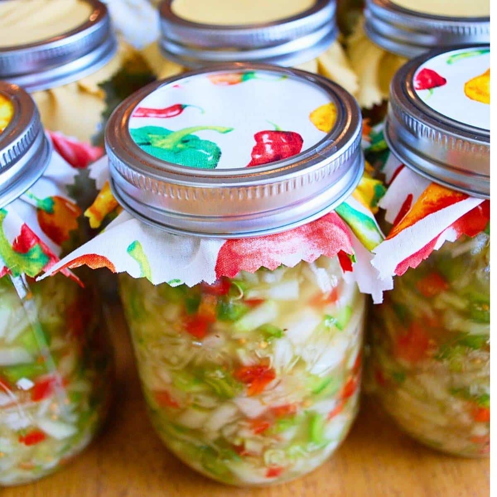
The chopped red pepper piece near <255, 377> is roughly 1.3 cm across.
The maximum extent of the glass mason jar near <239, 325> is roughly 13.2 cm.
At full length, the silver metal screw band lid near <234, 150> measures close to 7.6 cm.
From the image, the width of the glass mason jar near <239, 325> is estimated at 6.8 cm.
